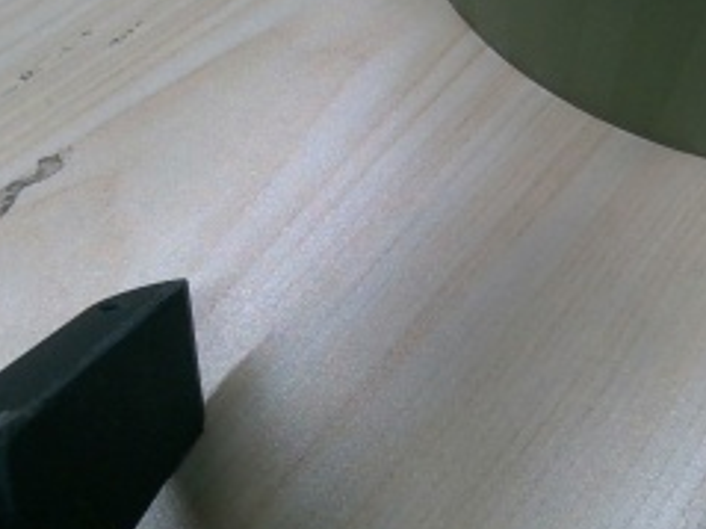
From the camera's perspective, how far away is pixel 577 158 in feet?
0.372

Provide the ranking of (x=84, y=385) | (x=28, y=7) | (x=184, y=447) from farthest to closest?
(x=28, y=7), (x=184, y=447), (x=84, y=385)

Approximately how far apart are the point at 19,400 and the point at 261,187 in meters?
0.065

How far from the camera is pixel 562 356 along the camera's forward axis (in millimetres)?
98

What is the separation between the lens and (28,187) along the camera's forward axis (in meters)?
0.127

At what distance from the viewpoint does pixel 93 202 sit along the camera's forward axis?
0.405 ft

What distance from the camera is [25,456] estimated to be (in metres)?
0.060

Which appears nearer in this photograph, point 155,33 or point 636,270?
point 636,270

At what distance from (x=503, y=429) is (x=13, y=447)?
0.063 metres

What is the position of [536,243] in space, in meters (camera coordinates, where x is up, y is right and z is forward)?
(0.004, 0.032, 0.107)

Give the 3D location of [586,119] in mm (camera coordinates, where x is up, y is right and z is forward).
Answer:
(28, 44, 117)

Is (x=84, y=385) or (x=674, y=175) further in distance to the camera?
(x=674, y=175)

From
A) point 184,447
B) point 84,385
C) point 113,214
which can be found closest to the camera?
point 84,385

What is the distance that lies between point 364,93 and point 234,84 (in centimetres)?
2.6

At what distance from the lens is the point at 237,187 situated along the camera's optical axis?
121 millimetres

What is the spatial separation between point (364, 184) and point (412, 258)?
17 millimetres

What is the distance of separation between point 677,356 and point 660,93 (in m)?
0.044

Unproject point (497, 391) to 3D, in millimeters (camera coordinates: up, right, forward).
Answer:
(-20, 22, 97)

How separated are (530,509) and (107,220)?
0.284 ft

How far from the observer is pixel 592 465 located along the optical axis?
9.0 centimetres

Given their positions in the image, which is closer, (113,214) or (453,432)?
(453,432)

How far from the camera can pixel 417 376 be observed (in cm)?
10.0

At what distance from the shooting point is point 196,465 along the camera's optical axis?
10.0 centimetres
